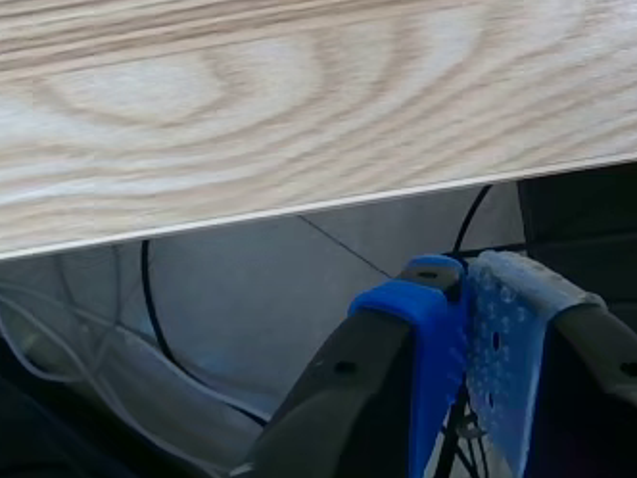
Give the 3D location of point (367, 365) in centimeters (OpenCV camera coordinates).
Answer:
(0.6, 1.5, 9.1)

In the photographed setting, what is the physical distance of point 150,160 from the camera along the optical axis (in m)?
0.156

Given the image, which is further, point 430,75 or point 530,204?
point 530,204

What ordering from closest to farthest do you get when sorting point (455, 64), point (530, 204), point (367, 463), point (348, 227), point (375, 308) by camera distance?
point (367, 463)
point (375, 308)
point (455, 64)
point (530, 204)
point (348, 227)

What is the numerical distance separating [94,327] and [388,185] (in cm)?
86.1

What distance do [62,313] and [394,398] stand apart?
0.924 m

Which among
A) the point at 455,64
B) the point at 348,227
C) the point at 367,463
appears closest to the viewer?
the point at 367,463

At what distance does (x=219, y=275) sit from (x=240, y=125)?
780mm

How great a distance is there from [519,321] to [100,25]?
0.340ft

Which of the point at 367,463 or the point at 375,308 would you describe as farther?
the point at 375,308

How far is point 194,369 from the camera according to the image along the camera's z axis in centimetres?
93.4

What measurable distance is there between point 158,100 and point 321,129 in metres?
0.033

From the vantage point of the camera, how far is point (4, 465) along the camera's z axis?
0.880 meters

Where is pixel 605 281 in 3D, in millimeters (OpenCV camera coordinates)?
(144, 21, 366)

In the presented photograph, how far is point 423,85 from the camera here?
0.484 ft

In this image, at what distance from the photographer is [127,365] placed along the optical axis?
948 millimetres

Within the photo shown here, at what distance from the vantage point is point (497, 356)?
114 mm

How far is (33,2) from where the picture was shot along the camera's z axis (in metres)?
0.159

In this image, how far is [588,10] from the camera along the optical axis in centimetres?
14.2

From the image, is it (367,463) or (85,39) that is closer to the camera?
(367,463)

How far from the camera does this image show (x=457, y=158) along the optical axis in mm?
147

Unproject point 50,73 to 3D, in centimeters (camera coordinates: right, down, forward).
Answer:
(-5.3, -3.3, 15.9)

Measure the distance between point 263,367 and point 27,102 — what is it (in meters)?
0.782
